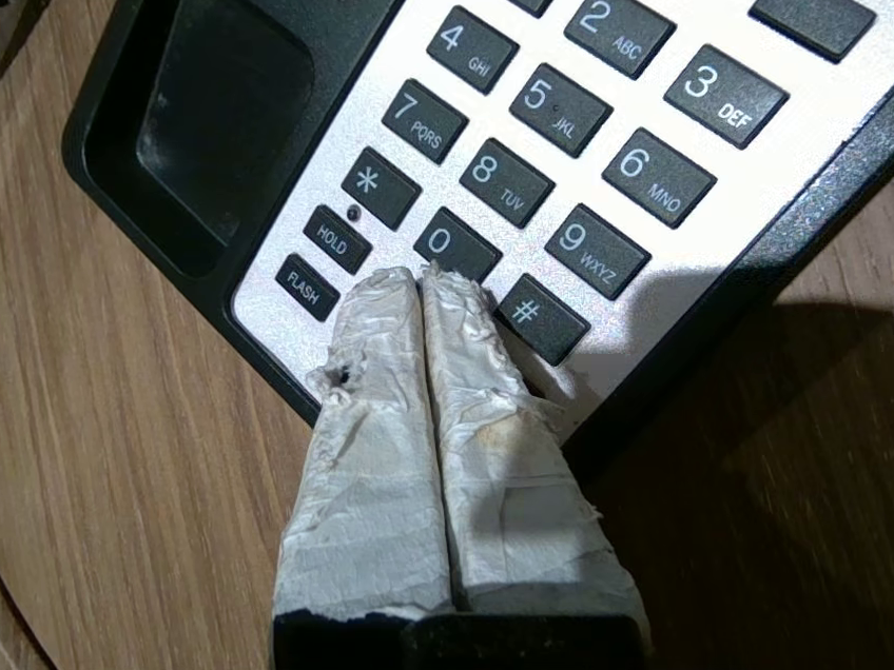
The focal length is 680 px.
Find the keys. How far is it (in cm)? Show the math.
Position in the image: (524, 161)
Edges: (473, 158), (538, 207)
Size in the image = sqrt((538 - 473)^2 + (207 - 158)^2) = 81 px
Real size: about 1.6 cm
Distance = focal length * real size / size in the image = 680 * 1.6 / 81 = 13.4 cm
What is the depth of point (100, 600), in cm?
21.8
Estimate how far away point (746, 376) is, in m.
0.141
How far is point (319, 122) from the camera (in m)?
0.147
